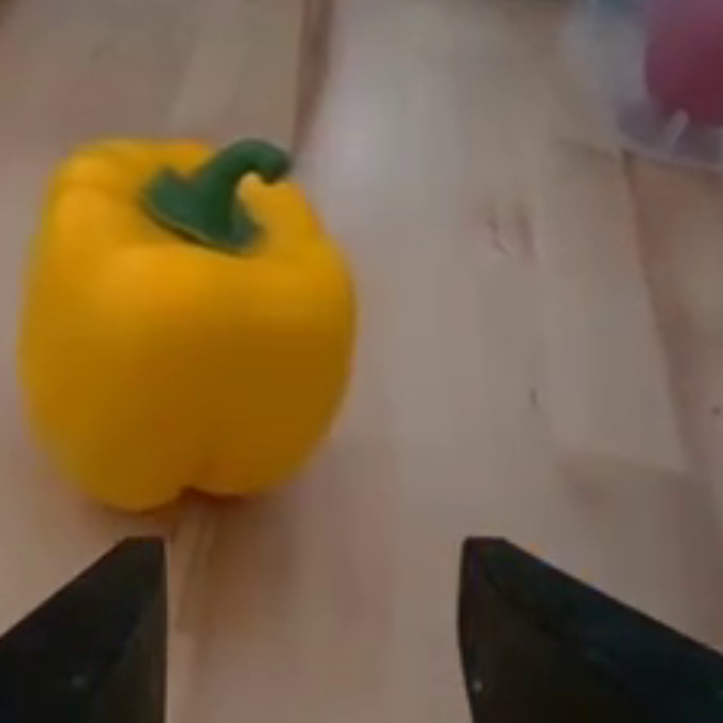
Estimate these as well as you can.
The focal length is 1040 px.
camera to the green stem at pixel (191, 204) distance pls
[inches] roughly 8.6 in
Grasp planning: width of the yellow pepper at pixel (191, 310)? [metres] roughly 0.069 m
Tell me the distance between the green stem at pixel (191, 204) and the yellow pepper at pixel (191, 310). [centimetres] roughly 2.9 cm
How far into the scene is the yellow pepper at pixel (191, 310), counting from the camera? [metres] roughly 0.203 m
